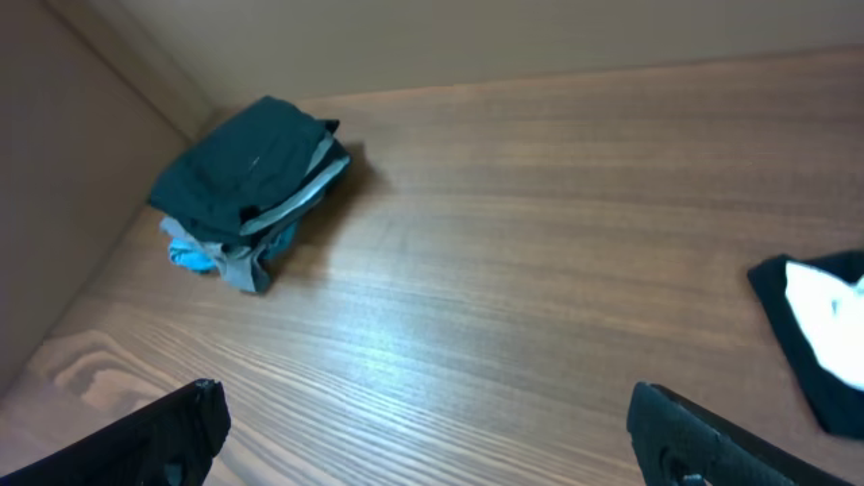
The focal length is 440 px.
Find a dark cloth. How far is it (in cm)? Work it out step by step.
Location: (238, 173)
Endpoints: (188, 230), (293, 107)
Span in pixels = sqrt((293 - 188)^2 + (230 - 107)^2) = 162 px
Actual span ≈ 23.9 cm
Depth = focal length * actual span / span in pixels = 440 * 23.9 / 162 = 64.9 cm
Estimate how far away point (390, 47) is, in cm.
71.0
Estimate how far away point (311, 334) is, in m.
0.559
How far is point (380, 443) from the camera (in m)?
0.449
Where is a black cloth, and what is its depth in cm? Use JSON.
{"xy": [834, 400], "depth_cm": 32.6}
